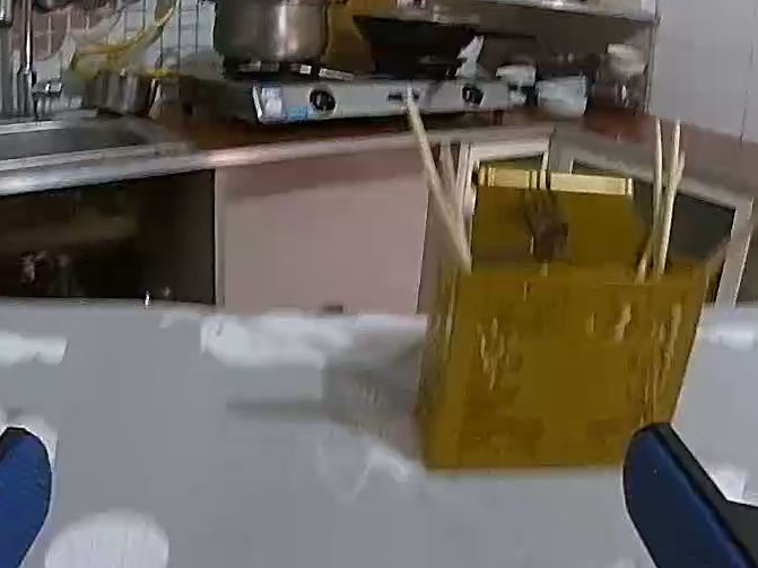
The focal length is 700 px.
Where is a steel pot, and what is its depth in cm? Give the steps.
Pixel: (267, 20)
Opposite edges: (215, 16), (327, 16)
Size in pixels = 327 - 215 = 112 px
Actual size ≈ 23.0 cm
Depth = focal length · actual size / size in pixels = 700 · 23.0 / 112 = 143.8 cm
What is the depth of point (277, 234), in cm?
131.7
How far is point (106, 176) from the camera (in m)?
1.038
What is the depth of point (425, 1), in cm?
205.1
